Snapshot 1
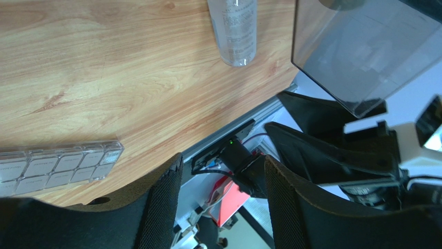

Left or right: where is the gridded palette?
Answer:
left
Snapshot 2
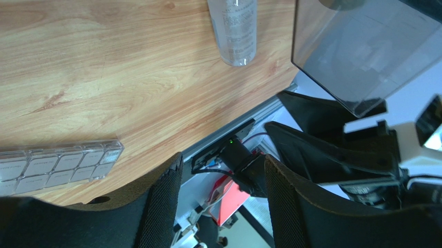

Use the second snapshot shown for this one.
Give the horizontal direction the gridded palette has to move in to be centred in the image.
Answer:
right
